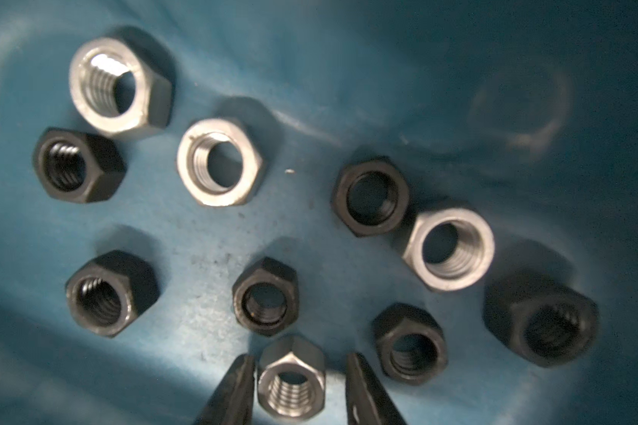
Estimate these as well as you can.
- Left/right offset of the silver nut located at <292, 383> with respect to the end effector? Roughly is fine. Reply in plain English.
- Compared with the fingertips, the silver nut located at <292, 383> sits off to the side by 4 mm to the left.
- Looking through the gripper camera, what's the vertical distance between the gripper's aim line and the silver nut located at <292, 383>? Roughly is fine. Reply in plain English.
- In the gripper's frame, the silver nut located at <292, 383>'s up/down displacement from the approach line is 7 mm down.
